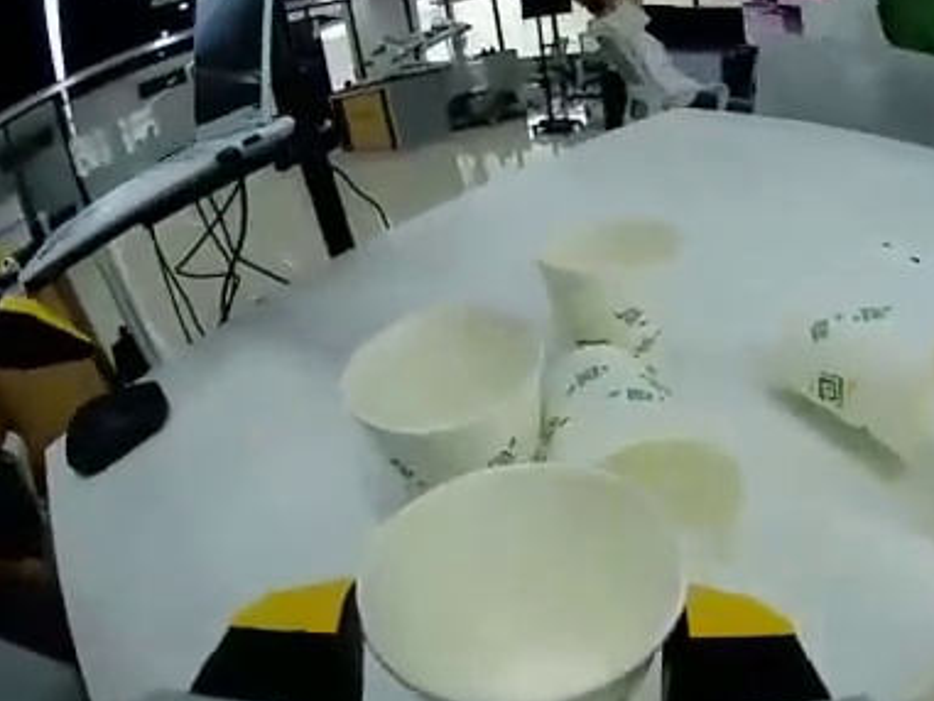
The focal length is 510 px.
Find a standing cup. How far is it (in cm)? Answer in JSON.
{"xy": [447, 393], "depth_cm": 19.0}
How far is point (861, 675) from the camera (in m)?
0.121
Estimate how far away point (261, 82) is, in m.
0.350
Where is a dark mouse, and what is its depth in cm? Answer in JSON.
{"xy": [116, 422], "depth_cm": 28.9}
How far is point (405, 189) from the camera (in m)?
3.346
